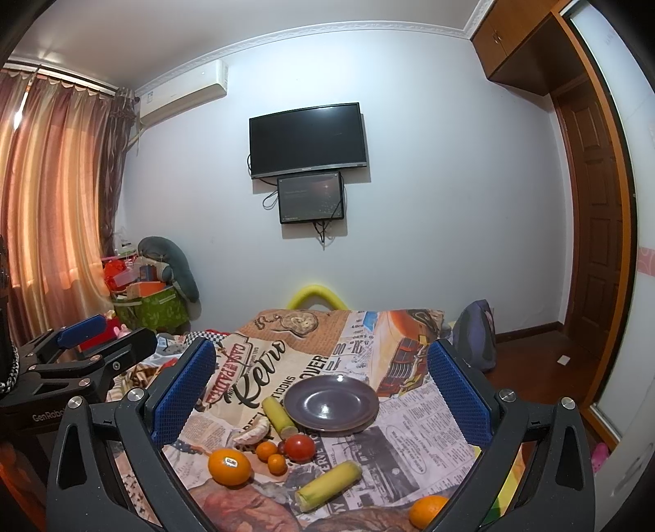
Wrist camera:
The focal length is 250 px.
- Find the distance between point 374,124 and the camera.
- The camera is 1403 mm from point 374,124.
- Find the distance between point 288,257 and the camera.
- The camera is 1628 mm from point 288,257.
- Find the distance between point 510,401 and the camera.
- The camera is 62 mm from point 510,401.
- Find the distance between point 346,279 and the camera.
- The camera is 1604 mm from point 346,279.
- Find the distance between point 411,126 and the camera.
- The camera is 1371 mm from point 411,126.
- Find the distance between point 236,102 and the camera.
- The camera is 1477 mm from point 236,102.
